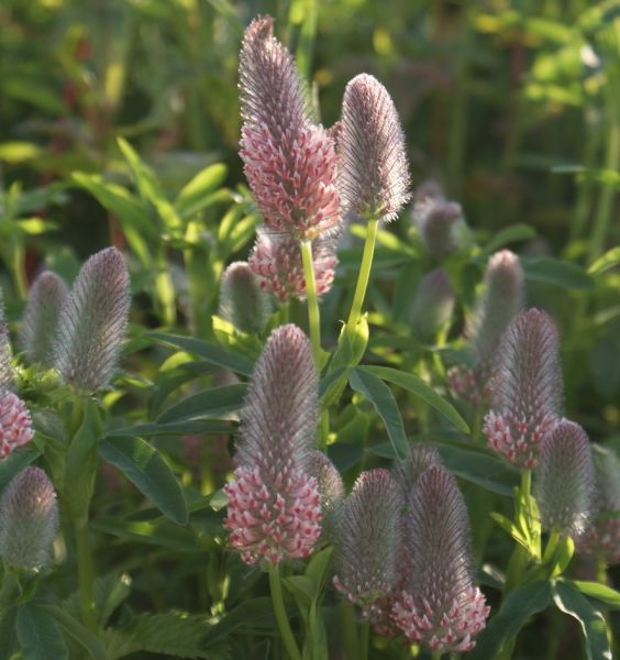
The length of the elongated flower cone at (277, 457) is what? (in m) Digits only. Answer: 0.059
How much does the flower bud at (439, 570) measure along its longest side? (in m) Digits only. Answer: 0.048
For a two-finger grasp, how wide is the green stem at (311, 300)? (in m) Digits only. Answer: 0.003
